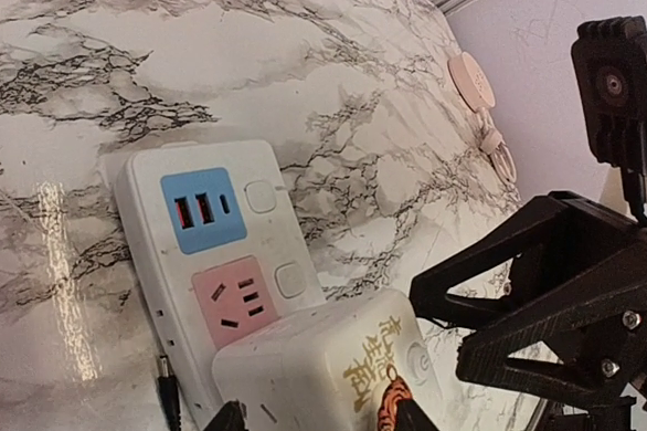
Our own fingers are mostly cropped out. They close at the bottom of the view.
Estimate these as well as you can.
[INFO] jaw alignment to the white power strip at (220, 254): left by 42 mm and up by 12 mm
[INFO] measured depth of the white power strip at (220, 254): 152 mm
